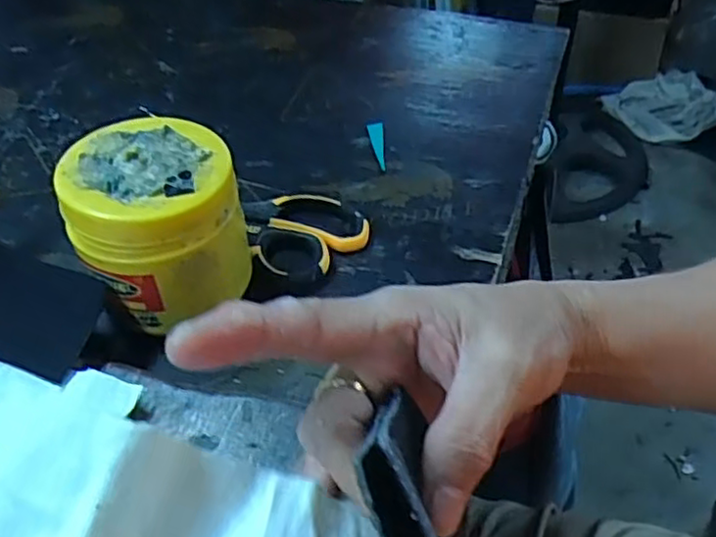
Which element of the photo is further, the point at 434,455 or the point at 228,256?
the point at 228,256

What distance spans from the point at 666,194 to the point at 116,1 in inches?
50.37

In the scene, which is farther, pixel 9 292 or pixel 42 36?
pixel 42 36

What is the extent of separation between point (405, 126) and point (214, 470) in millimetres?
384

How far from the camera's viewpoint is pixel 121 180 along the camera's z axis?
35.7 centimetres

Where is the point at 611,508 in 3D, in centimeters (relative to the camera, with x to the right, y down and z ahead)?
(39.5, 37.3, 107.1)

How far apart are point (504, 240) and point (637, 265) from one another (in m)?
1.118

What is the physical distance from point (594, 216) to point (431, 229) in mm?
1173

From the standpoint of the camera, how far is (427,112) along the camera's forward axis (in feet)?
1.858

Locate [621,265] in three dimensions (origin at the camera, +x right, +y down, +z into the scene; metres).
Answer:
(0.560, -0.007, 1.462)

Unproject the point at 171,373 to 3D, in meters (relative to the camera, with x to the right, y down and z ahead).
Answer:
(-0.107, 0.061, 0.396)

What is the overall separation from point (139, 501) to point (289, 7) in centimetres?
62.5

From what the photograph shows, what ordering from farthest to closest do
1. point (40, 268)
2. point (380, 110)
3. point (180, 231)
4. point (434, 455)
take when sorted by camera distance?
1. point (380, 110)
2. point (40, 268)
3. point (180, 231)
4. point (434, 455)

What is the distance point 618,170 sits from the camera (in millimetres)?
1598

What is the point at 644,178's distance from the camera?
1.597 m

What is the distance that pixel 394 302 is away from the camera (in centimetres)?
24.0

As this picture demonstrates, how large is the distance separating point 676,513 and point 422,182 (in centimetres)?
84.9

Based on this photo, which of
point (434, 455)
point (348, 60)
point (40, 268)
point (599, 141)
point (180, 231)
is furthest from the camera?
point (599, 141)

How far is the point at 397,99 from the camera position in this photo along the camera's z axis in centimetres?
58.1

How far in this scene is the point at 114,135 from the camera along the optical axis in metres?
0.385

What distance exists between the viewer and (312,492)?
0.748 feet

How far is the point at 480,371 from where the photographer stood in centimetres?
23.1

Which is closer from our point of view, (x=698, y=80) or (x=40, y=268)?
(x=40, y=268)
